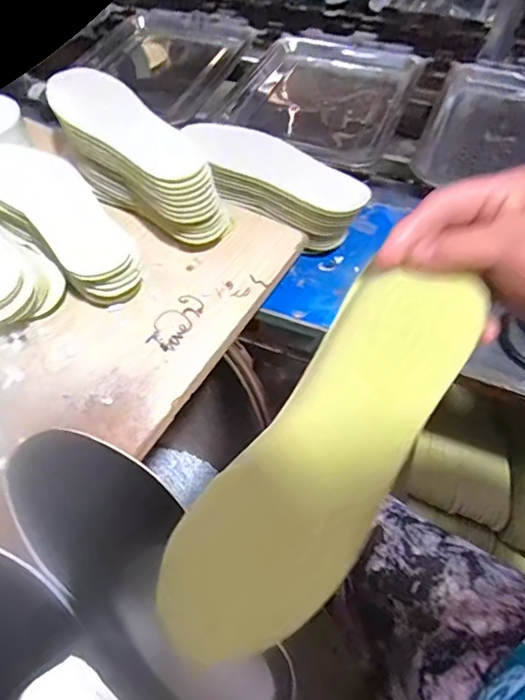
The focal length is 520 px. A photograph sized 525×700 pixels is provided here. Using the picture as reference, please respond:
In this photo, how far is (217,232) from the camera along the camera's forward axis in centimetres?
58.6

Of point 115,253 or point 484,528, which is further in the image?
point 484,528

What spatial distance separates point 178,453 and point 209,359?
1.512ft

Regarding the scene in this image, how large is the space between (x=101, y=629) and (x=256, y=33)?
102.0cm

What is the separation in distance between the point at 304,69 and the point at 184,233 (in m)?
0.557

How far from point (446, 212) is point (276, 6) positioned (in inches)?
42.72

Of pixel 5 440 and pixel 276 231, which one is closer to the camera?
pixel 5 440

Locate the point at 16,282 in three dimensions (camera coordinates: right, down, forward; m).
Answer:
(-0.236, -0.065, 0.494)

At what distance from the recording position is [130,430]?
456 millimetres

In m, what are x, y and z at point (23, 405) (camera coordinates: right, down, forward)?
(-0.214, 0.050, 0.462)

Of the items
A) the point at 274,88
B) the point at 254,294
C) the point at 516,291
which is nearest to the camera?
the point at 516,291

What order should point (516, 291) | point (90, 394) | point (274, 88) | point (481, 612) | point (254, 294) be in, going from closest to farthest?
point (516, 291)
point (481, 612)
point (90, 394)
point (254, 294)
point (274, 88)

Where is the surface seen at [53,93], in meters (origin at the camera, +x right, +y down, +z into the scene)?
(-0.244, -0.300, 0.603)

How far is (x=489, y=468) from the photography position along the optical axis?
73.0 centimetres

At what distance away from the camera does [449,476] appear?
30.05 inches

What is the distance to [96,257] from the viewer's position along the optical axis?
1.684 feet

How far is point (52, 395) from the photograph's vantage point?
47.3cm

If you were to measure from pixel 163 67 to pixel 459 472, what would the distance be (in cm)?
91.8

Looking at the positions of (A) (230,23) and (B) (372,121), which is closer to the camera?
(B) (372,121)

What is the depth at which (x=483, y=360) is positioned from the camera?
0.540 m

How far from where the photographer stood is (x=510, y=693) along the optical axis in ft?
0.789

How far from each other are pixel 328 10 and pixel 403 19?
16.0 cm

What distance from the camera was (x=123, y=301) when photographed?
1.780 feet
